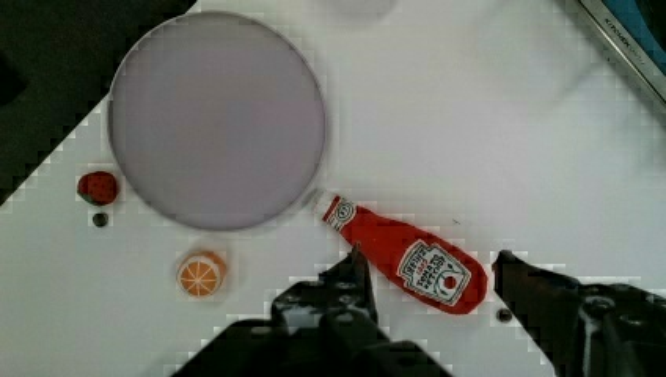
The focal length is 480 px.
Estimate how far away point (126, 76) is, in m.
0.520
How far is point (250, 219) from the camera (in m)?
0.540
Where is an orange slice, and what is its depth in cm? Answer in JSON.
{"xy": [200, 274], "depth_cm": 53.5}
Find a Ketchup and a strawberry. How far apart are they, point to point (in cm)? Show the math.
Ketchup: pixel (404, 255), depth ~ 51.4 cm
Strawberry: pixel (98, 187), depth ~ 54.4 cm
Offset across the image ~ 34.6 cm
Depth offset = 54.4 - 51.4 = 3.0 cm
Straight-line distance = sqrt(offset across the image**2 + depth offset**2) = sqrt(34.6**2 + 3.0**2) = 34.7 cm
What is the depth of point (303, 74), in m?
0.549
